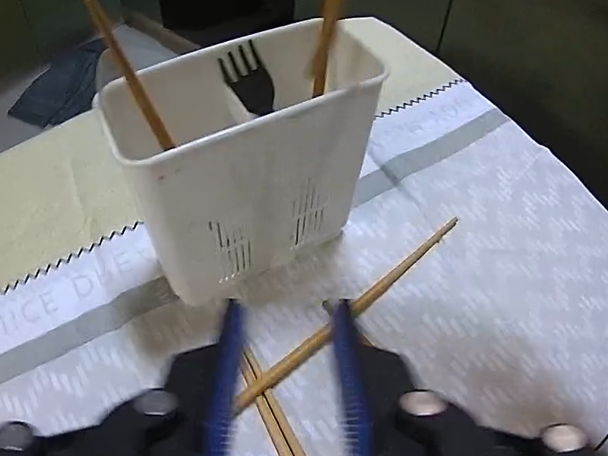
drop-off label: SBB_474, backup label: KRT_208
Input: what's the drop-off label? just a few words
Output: it's SBB_474
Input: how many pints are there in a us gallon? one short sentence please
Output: there are 8 pints in a us gallon.
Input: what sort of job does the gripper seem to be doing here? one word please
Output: tidying
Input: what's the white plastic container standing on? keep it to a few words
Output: a cloth-covered table
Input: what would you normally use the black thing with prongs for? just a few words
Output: picking up and eating food
Input: Can the hand, opened 20 cm, get around the white utensil holder at column 244, row 174?
Output: yes
